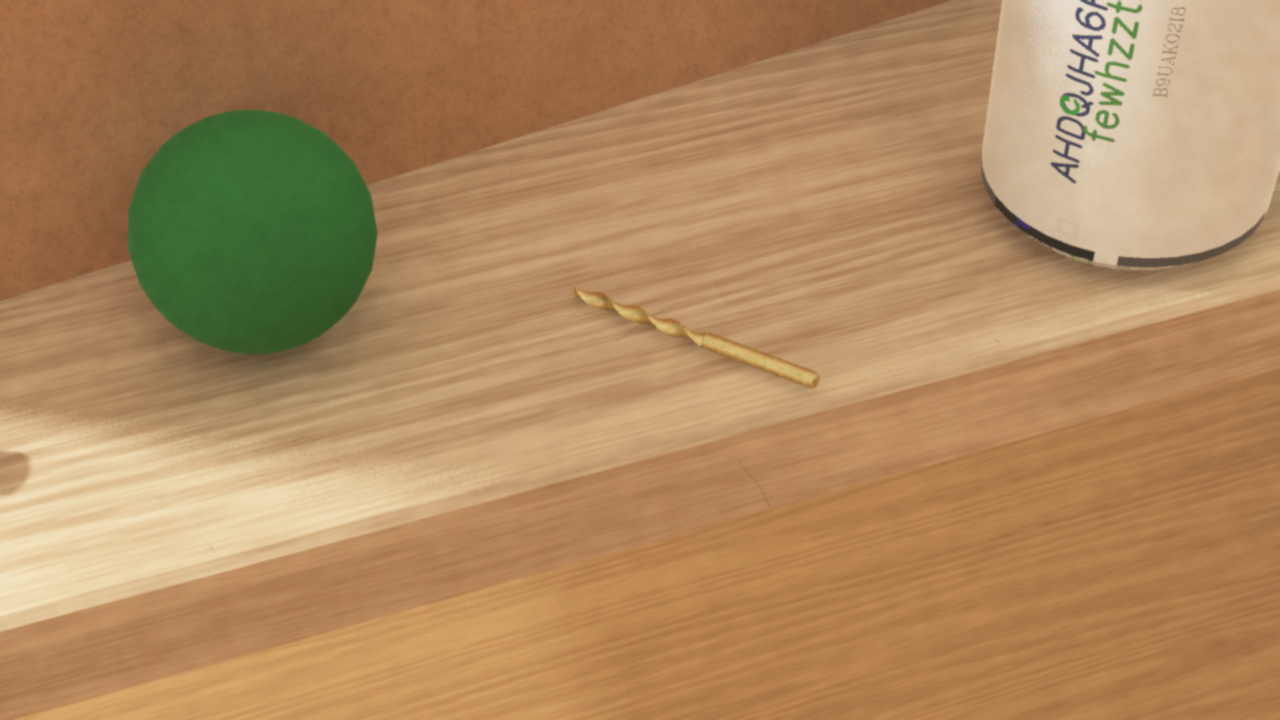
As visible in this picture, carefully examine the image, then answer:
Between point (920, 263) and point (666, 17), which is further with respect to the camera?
point (666, 17)

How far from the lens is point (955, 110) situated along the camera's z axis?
1.383ft

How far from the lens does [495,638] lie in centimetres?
141.8

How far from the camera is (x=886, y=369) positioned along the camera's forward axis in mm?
356

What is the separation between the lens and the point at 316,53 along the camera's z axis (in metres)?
0.38

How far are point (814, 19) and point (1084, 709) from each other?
1028 millimetres

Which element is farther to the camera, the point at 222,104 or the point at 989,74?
the point at 989,74

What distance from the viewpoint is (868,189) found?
0.40 metres

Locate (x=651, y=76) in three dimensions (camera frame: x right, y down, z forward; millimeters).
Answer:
(3, -71, 426)

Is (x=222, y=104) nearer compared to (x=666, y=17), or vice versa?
(x=222, y=104)

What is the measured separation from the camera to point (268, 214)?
33.1 centimetres

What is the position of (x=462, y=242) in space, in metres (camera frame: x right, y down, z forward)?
(-0.041, -0.027, 0.390)

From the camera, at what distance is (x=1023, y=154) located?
367mm

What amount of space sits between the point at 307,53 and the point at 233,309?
0.07 metres

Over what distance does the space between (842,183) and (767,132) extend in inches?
1.05

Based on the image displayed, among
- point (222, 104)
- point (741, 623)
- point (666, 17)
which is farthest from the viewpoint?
point (741, 623)

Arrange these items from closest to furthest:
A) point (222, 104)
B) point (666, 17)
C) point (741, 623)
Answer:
1. point (222, 104)
2. point (666, 17)
3. point (741, 623)

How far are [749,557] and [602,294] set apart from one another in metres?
1.12

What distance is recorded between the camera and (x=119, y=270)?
387 mm

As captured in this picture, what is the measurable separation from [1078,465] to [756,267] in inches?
48.00

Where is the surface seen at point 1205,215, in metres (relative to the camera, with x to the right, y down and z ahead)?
(0.119, -0.030, 0.359)

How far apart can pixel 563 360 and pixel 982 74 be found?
14.4 centimetres

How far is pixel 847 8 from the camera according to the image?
0.44m
